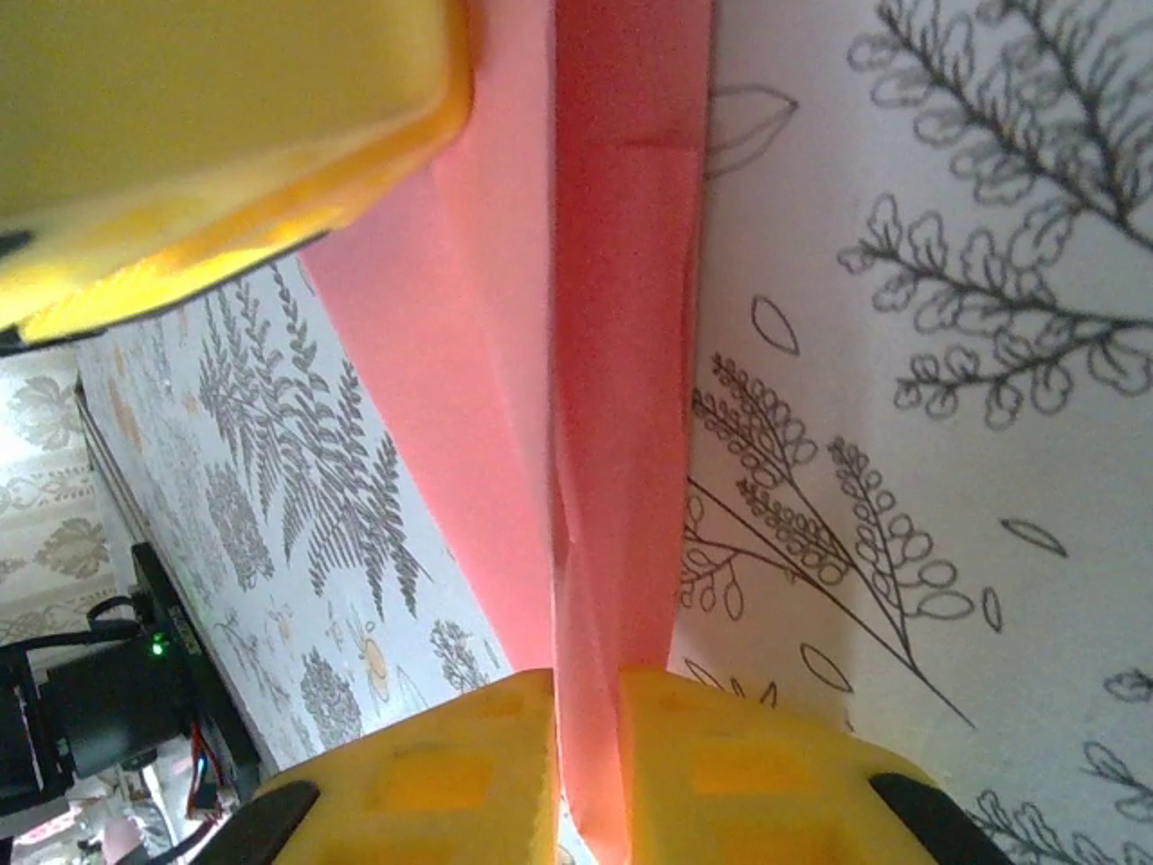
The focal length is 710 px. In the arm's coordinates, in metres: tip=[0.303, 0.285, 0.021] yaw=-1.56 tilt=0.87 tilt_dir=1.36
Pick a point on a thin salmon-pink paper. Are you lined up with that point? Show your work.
Thin salmon-pink paper: pixel (510, 298)
Spot straight below the gripper: (590, 700)
Offset right in the image ≈ -0.009 m
Offset up in the image ≈ 0.052 m
Image right, in the arm's axes = (cos(yaw), sin(yaw)) = (cos(-1.56), sin(-1.56)) = (0.011, -1.000)
Image up, in the arm's axes = (-sin(yaw), cos(yaw)) = (1.000, 0.011)
Move = offset right × image right + offset up × image up = -0.009 × (0.011, -1.000) + 0.052 × (1.000, 0.011) = (0.052, 0.010) m
Goal = tip + move = (0.303, 0.285) + (0.052, 0.010) = (0.355, 0.295) m
Length of the move = √(0.052² + 0.010²) = 0.053 m
Lined up (within 0.02 m)? 0.053 ≥ 0.02, so no
